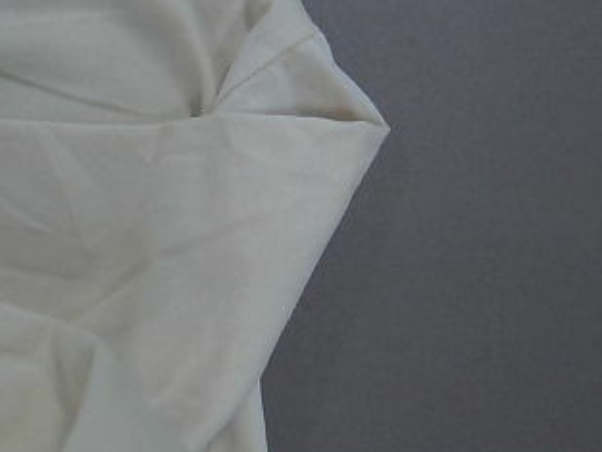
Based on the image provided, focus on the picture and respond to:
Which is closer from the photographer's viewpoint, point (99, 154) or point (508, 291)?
point (99, 154)

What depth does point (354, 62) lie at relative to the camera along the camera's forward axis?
30.3 centimetres

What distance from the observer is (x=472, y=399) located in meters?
0.295

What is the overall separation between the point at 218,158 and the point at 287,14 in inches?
2.08

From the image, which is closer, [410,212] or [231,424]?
[231,424]

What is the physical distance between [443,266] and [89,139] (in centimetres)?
12.2

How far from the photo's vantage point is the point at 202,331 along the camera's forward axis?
0.275 metres

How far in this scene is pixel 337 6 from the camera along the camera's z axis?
0.305m

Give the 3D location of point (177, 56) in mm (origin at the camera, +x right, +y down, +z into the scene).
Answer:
(-40, -55, 289)

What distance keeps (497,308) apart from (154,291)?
113 millimetres

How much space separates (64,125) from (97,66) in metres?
0.022

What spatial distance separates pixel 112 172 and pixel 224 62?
5.1cm

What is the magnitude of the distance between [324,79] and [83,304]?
0.345 feet

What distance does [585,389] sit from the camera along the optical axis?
0.303 metres

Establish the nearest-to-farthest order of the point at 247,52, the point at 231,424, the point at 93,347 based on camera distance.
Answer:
the point at 93,347 < the point at 231,424 < the point at 247,52

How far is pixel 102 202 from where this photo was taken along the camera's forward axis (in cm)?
27.8

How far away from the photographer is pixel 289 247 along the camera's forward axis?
0.281m

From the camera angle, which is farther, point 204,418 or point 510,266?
point 510,266

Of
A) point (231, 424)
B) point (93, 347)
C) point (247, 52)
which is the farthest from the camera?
point (247, 52)

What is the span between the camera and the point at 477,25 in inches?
12.36

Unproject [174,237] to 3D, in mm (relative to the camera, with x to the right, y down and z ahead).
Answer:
(-40, 4, 281)

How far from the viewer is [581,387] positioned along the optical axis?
0.994ft

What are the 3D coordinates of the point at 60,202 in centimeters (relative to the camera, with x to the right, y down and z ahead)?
(-7.5, -0.7, 27.5)
